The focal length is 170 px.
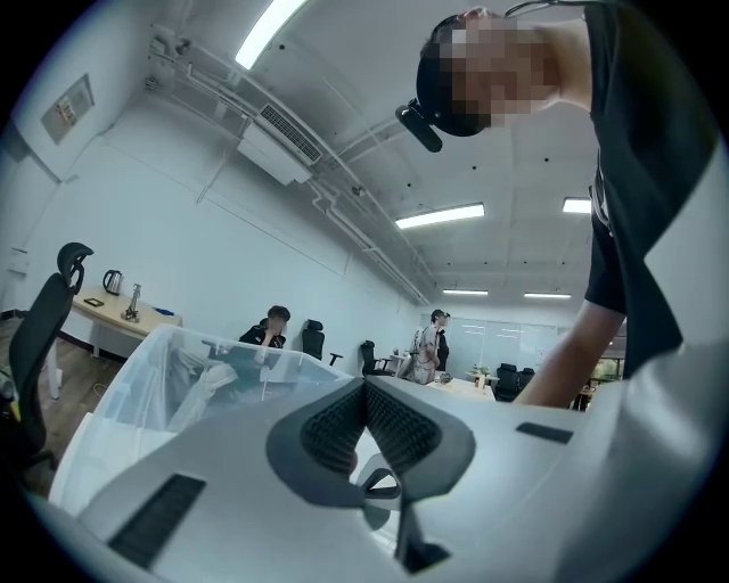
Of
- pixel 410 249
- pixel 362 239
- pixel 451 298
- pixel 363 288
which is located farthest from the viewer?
pixel 451 298

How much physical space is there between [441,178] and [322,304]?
2.99m

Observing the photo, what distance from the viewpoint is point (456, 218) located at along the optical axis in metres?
2.04

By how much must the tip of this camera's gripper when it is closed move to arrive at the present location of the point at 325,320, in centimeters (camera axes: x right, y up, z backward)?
(-73.7, -48.7, -303.1)

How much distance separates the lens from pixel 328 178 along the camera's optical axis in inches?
93.32

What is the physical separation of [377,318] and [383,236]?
6.838ft

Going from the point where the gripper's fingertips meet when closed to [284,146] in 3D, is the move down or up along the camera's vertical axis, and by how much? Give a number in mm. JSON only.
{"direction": "up", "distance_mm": 1840}

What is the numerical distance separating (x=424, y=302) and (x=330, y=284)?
4.08 metres

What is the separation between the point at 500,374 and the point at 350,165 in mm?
5968

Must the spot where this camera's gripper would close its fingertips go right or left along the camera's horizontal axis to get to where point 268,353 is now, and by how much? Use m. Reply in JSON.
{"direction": "left", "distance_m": 0.310}

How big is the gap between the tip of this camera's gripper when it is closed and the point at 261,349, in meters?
0.50

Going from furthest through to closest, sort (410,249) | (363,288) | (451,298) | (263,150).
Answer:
(451,298), (410,249), (363,288), (263,150)

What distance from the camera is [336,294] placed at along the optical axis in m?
3.35

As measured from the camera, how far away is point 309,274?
2872 mm

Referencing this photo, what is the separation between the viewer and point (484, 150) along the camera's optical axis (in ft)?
5.44

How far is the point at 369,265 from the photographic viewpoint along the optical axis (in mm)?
4147

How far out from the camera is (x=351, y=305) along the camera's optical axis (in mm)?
3680

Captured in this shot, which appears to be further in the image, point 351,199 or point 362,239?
point 362,239

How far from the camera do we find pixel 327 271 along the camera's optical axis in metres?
3.17

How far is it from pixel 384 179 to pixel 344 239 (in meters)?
1.42

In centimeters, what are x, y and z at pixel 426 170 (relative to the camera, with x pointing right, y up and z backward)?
(98.6, 192.6, -230.0)

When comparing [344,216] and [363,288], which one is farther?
[363,288]

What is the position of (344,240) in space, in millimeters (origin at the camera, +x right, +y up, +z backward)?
(-411, 1067, -3497)

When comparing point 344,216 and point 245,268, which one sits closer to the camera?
point 245,268

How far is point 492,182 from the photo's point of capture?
2086mm

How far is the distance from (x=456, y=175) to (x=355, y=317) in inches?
130.15

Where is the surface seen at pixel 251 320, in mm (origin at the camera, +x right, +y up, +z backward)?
(-1585, -406, -2145)
